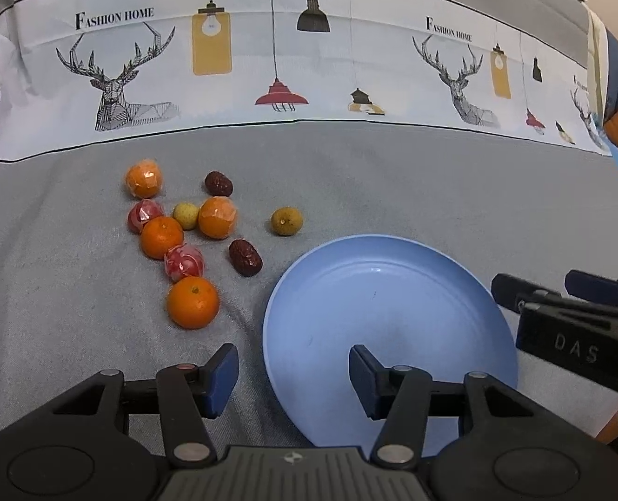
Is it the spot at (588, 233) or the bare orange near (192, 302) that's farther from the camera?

That would be the spot at (588, 233).

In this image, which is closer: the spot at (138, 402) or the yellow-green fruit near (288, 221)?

The spot at (138, 402) is the nearer one.

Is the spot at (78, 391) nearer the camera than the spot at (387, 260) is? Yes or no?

Yes

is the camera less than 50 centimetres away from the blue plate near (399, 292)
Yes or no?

Yes

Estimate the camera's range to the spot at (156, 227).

It's about 27.1 centimetres away.

